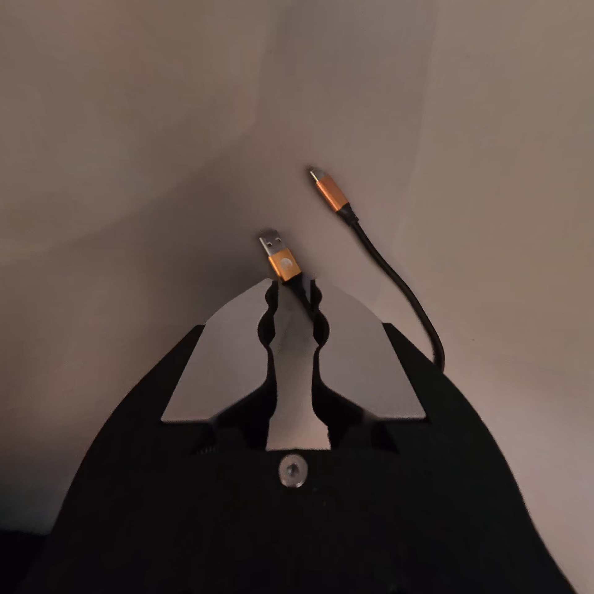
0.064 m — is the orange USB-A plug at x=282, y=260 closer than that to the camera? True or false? False
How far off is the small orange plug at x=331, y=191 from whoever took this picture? ~0.15 m
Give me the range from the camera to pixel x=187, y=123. ~0.15 m
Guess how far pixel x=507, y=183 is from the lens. ~0.16 m
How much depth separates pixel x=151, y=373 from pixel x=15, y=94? ~0.06 m
